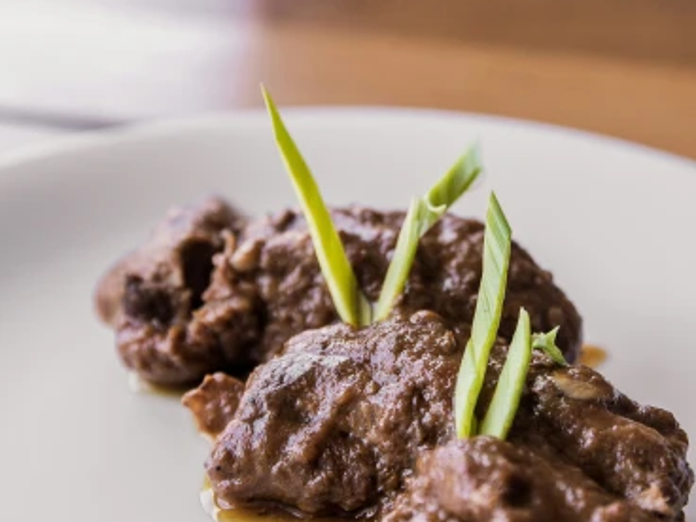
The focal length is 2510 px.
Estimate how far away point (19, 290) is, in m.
0.539
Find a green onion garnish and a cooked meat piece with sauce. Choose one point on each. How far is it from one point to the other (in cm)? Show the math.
Green onion garnish: at (483, 318), depth: about 45.6 cm
Cooked meat piece with sauce: at (403, 409), depth: about 46.3 cm
Difference across the image: about 2.2 cm
Depth difference = 46.3 - 45.6 = 0.7 cm
Total distance = sqrt(difference across the image^2 + depth difference^2) = sqrt(2.2^2 + 0.7^2) = 2.3 cm
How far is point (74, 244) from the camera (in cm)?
56.1
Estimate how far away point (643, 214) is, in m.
0.577
